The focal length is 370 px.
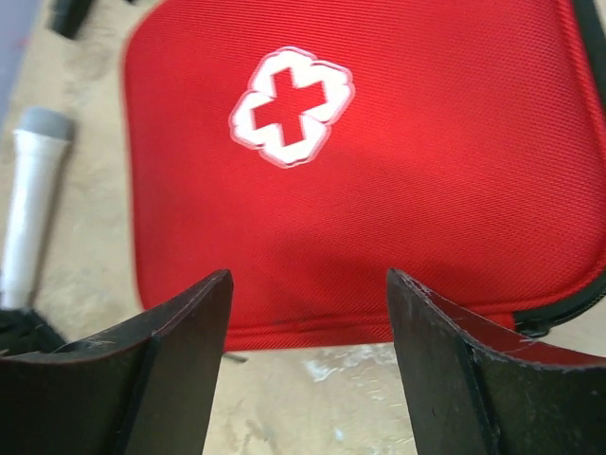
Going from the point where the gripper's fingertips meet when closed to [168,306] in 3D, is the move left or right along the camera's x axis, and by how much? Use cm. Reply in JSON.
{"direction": "left", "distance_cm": 3.8}

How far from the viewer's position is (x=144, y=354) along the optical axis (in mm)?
73

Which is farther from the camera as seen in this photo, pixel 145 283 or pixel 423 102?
pixel 145 283

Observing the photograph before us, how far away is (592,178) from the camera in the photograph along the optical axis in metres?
0.134

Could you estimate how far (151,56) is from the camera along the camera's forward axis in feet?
0.752

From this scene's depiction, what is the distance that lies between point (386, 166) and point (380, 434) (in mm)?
194

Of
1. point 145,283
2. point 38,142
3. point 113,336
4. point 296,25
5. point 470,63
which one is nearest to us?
point 113,336

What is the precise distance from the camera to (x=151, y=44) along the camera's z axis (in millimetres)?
231

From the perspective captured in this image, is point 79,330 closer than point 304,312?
No

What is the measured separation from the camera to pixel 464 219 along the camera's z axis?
15.2 cm

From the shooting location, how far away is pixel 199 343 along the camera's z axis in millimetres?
108

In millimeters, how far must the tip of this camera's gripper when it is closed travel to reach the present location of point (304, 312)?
45

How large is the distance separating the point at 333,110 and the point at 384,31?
0.138 feet

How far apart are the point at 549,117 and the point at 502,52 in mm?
32

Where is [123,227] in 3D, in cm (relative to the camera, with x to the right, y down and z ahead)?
(-19.4, -0.6, 38.4)

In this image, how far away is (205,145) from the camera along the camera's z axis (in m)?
0.204

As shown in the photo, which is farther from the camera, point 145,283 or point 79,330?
point 79,330

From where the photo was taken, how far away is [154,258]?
0.719 ft

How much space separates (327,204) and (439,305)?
0.279ft

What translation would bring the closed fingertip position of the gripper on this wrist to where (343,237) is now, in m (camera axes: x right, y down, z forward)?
(0.017, -0.016, 0.024)

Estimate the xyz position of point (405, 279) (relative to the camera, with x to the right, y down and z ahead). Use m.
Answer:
(0.033, 0.016, 0.130)

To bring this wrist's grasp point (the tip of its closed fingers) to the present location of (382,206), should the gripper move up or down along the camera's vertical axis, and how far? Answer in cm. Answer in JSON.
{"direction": "up", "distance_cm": 3.0}

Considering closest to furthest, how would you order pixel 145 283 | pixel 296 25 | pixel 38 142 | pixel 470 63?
pixel 470 63 → pixel 296 25 → pixel 145 283 → pixel 38 142

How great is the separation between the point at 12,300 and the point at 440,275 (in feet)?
1.606

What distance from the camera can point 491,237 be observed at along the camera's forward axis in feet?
0.485

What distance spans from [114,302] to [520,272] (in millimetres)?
376

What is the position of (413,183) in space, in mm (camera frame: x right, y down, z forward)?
(44, -21, 160)
